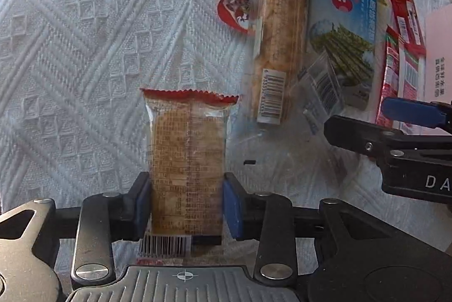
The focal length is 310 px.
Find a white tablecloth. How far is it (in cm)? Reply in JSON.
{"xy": [82, 30], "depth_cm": 19.5}
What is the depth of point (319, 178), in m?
0.227
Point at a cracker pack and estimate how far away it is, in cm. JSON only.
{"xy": [188, 160], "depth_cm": 13.8}
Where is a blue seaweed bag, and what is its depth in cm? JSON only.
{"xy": [345, 14], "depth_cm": 22.1}
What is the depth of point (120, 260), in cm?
17.6
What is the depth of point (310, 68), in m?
0.213
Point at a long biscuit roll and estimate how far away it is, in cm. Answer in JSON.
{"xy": [281, 9], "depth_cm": 19.1}
